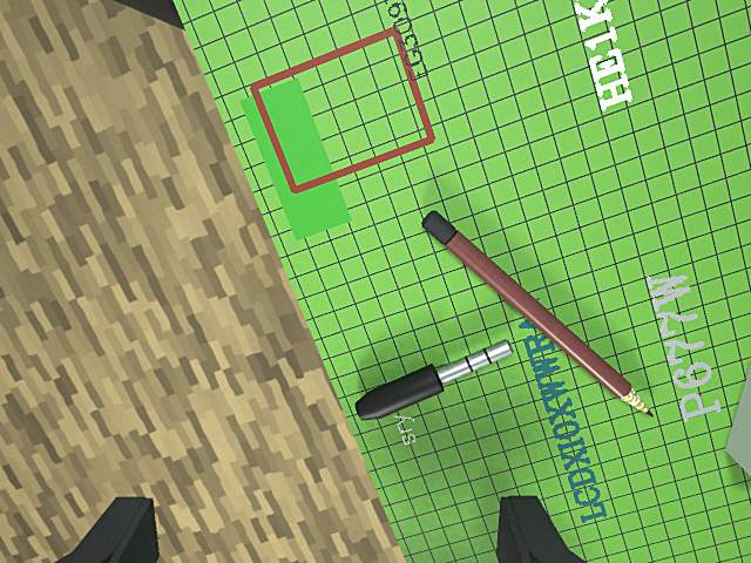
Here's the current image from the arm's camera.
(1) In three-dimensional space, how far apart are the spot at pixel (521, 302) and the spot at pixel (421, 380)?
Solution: roughly 4.7 cm
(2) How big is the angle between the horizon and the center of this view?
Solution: roughly 75°
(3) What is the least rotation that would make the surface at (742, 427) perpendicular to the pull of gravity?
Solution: roughly 90°
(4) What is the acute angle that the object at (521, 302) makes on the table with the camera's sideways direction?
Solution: roughly 41°
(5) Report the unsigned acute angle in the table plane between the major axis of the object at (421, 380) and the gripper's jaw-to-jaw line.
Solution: roughly 27°
